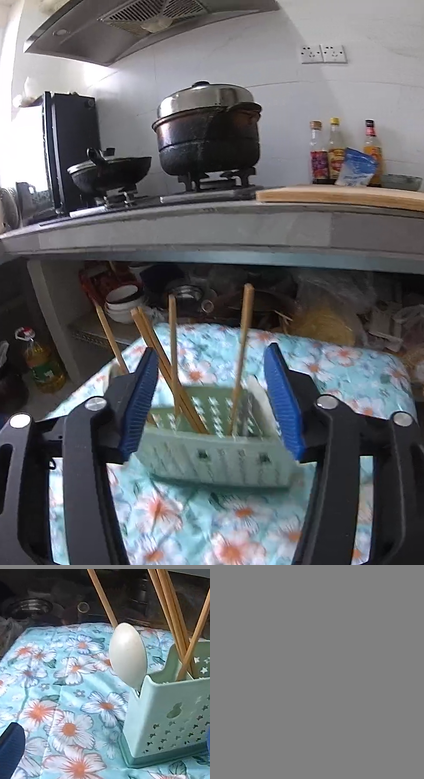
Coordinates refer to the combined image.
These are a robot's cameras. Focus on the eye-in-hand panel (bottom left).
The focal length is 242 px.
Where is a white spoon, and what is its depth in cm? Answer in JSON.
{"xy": [128, 655], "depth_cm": 21.8}
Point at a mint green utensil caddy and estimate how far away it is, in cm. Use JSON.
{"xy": [198, 708], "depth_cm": 24.5}
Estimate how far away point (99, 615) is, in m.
0.730
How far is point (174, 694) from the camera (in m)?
0.215
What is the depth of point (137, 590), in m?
0.944
